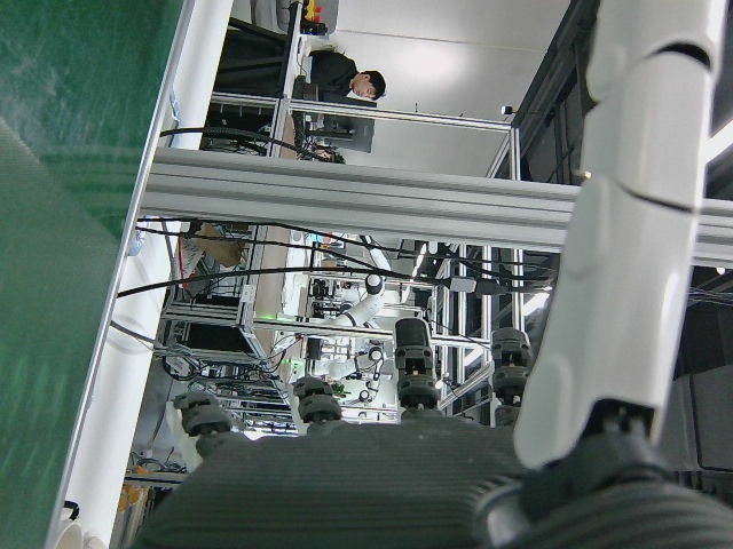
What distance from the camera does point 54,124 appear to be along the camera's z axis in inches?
9.04

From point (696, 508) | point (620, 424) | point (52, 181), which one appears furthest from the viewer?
point (52, 181)

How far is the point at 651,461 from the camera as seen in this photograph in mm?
155

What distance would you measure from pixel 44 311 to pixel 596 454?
23.0cm

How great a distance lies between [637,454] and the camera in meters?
0.156

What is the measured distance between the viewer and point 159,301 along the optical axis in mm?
1134

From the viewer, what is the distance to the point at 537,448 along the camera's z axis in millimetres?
177

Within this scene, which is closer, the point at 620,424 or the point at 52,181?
the point at 620,424

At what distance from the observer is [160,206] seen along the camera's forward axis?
20.65 inches

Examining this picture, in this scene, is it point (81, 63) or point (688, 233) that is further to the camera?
point (81, 63)

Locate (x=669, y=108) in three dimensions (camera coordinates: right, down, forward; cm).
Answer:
(10.1, -5.7, 17.8)

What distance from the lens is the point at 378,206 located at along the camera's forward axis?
1.710ft

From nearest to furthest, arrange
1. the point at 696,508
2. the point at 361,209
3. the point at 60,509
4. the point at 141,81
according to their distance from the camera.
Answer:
1. the point at 696,508
2. the point at 60,509
3. the point at 141,81
4. the point at 361,209

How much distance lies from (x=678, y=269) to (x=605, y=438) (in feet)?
0.195

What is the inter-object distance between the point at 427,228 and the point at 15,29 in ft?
1.260

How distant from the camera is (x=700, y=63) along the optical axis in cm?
18.1

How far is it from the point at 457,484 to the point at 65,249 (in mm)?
211

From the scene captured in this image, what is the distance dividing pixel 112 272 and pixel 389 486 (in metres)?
0.235

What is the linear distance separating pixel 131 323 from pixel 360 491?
3.163 feet

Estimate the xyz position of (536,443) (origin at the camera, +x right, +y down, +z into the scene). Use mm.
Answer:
(56, 55, 177)

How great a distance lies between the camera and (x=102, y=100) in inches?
10.69

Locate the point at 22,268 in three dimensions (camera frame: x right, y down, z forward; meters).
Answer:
(-0.141, -0.004, 0.216)

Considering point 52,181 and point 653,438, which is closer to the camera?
point 653,438
